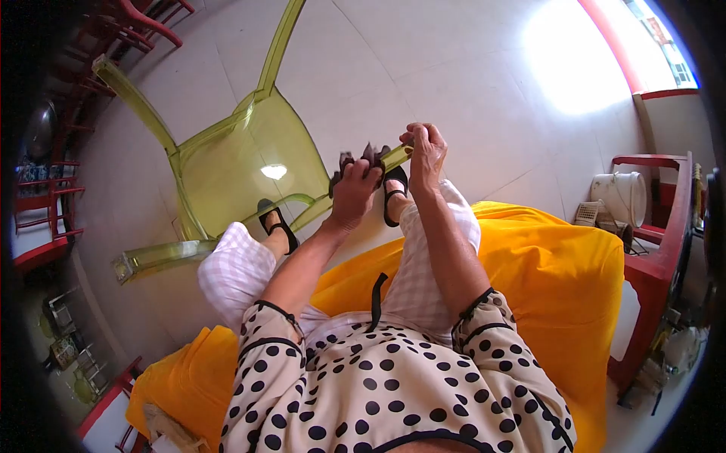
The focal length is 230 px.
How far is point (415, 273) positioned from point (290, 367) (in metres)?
0.27

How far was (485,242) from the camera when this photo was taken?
43.9 centimetres

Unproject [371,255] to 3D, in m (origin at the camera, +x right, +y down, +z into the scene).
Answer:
(0.005, 0.083, 0.708)

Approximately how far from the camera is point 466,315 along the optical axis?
312mm

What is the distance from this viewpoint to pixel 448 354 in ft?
0.80

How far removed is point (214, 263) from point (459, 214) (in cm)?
45.9

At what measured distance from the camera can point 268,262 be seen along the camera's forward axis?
1.727ft

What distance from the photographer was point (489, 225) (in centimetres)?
46.9

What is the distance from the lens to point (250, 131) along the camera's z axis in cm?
78.3

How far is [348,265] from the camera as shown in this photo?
0.71 metres

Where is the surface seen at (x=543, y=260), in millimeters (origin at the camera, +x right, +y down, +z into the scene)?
(360, 64, 377)

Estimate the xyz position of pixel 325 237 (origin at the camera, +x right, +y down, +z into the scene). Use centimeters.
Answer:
(-7.9, 1.6, 41.5)

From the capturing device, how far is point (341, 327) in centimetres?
38.2

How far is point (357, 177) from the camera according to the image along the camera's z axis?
420 millimetres

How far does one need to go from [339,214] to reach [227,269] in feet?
0.80

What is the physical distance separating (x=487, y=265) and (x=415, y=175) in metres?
0.24

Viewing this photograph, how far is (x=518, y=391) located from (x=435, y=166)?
12.81 inches

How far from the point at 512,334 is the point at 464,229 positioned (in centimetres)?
18.9
